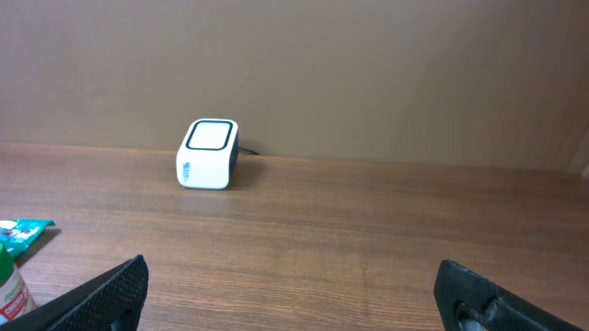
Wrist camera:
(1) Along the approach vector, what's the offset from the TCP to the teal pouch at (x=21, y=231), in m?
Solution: It's 0.227 m.
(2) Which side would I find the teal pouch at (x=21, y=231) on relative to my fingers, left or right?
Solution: Going by the photo, left.
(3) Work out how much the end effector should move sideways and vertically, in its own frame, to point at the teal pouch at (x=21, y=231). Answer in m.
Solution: The gripper should go 0.339 m to the left and 0.158 m down.
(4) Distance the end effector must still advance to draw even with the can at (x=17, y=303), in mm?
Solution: It's 101 mm.
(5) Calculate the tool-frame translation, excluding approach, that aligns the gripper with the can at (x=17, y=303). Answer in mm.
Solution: To line the gripper up with the can at (x=17, y=303) in its own frame, it should move 226 mm to the left and 134 mm down.
